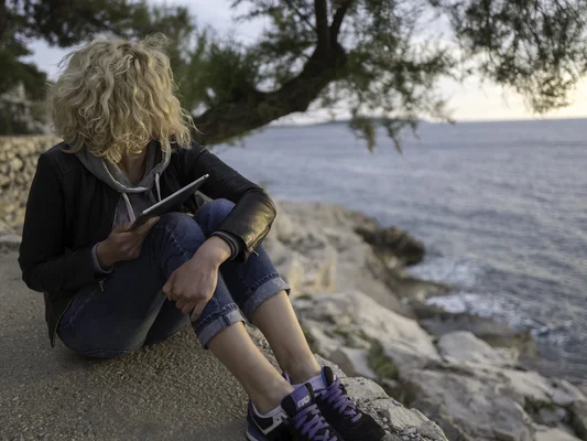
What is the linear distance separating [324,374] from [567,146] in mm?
54759

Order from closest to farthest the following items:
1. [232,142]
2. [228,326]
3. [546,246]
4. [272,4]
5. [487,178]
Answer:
[228,326], [272,4], [232,142], [546,246], [487,178]

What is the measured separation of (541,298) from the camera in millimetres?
11500

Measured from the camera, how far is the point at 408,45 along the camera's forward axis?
5.13 metres

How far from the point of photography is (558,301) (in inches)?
442

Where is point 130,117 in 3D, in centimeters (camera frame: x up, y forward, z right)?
(35, 181, -56)

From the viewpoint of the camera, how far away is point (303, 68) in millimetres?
5572

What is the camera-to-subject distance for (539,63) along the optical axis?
177 inches

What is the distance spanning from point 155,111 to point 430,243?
1580cm

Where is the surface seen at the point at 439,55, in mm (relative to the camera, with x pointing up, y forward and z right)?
(1599, 5181, 1422)

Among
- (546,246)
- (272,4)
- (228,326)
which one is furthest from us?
(546,246)

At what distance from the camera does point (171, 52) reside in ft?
22.0

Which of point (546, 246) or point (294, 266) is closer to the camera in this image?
point (294, 266)

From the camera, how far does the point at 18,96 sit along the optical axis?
37.8ft

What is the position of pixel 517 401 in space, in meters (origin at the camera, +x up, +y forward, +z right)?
(-1.59, 4.68, 1.96)

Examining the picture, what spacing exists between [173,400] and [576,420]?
4212mm

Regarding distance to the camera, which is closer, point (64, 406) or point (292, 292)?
point (64, 406)

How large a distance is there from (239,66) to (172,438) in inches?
172

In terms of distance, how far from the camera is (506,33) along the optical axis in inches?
175

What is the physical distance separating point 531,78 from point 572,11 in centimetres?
74

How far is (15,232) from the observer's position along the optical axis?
5.13 meters

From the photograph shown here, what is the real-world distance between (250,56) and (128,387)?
13.7 feet

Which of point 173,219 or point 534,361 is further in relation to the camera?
point 534,361
